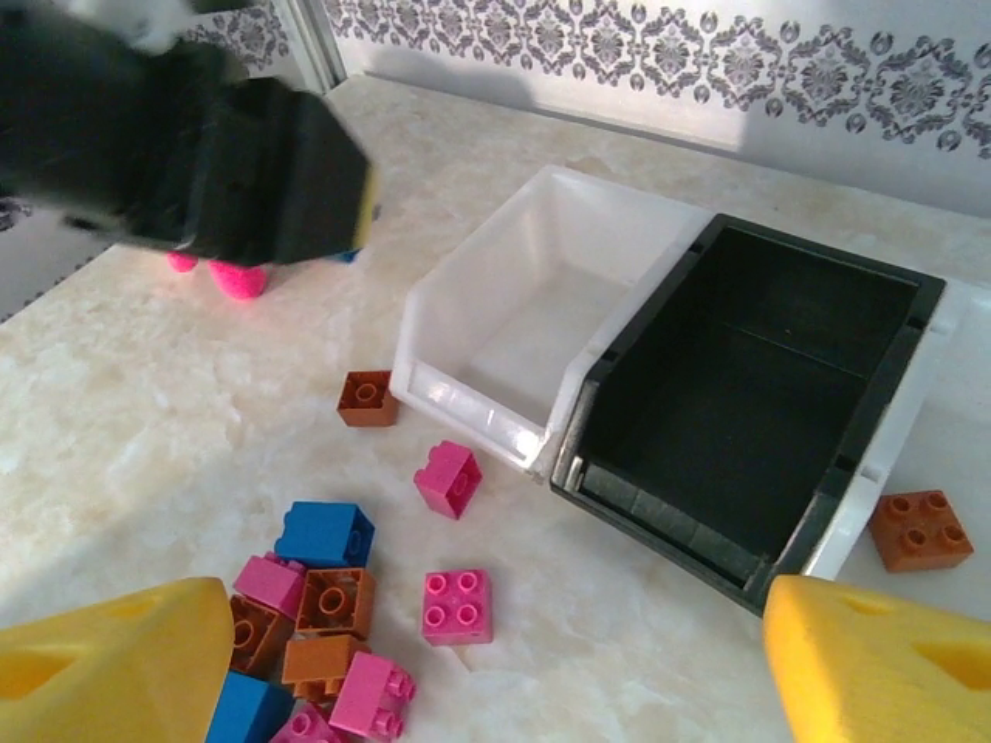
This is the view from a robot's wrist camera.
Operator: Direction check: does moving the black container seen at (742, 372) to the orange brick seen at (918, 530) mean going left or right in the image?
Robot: right
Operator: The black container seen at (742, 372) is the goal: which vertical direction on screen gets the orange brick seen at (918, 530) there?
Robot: up
